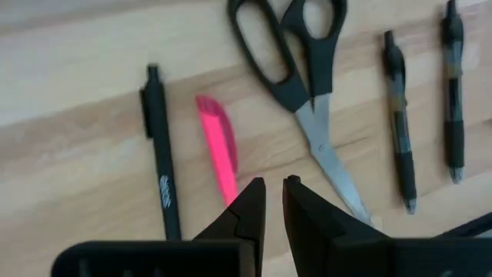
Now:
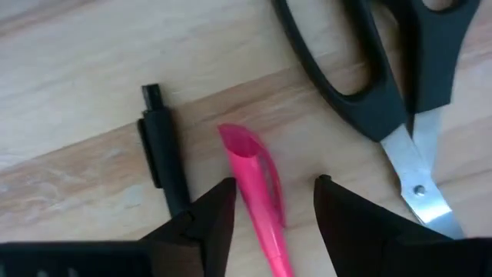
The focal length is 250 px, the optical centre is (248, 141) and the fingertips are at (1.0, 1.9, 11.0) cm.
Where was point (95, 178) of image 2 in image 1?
[99, 132]
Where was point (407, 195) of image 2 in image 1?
[315, 154]
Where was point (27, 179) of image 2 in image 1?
[42, 130]
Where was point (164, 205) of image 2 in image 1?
[151, 154]
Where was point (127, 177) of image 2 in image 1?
[125, 131]
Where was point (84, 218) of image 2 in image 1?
[84, 164]
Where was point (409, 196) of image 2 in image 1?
[317, 155]
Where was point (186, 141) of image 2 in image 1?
[171, 108]
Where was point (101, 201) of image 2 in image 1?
[101, 150]
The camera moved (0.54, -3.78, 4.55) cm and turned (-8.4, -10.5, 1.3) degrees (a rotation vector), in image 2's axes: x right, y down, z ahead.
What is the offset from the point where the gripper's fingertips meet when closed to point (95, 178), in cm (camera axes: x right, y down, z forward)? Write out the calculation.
Same point in image 1: (99, 132)
Lens distortion: small
With the camera's turn undone = (99, 132) rotated by (8.4, 10.5, -1.3) degrees = (153, 100)
Disparity in y = 100 - 178 = -78 px
Pixels from centre = 100 - 141 = -41 px
Depth = (focal length * move down - pixels from centre * move ahead) / disparity = (250 * (-3.78) - (-41) * 4.55) / (-78) = (-945 - (-186.55)) / (-78) = -758.45 / (-78) = 9.7 cm
Right of the camera = (x - centre x) * depth / focal length = (95 - 248) * 9.7 / 250 = -5.9 cm
Down from the camera = (y - centre y) * depth / focal length = (178 - 141) * 9.7 / 250 = 1.4 cm
From the fingertips = (right, down, depth) - fingertips = (-5.9, 1.4, 9.7) - (1.0, 1.9, 11.0) = (-6.9, -0.5, -1.3) cm
Between the fingers? no
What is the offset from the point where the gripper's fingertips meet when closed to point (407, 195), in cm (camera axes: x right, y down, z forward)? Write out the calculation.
Same point in image 1: (315, 154)
Lens distortion: small
With the camera's turn undone = (315, 154) rotated by (8.4, 10.5, -1.3) degrees = (368, 115)
Disparity in y = 115 - 195 = -80 px
Pixels from centre = 115 - 141 = -26 px
Depth = (focal length * move down - pixels from centre * move ahead) / disparity = (250 * (-3.78) - (-26) * 4.55) / (-80) = (-945 - (-118.3)) / (-80) = -826.7 / (-80) = 10.3 cm
Right of the camera = (x - centre x) * depth / focal length = (407 - 248) * 10.3 / 250 = 6.6 cm
Down from the camera = (y - centre y) * depth / focal length = (195 - 141) * 10.3 / 250 = 2.2 cm
From the fingertips = (right, down, depth) - fingertips = (6.6, 2.2, 10.3) - (1.0, 1.9, 11.0) = (5.6, 0.3, -0.7) cm
Between the fingers? no
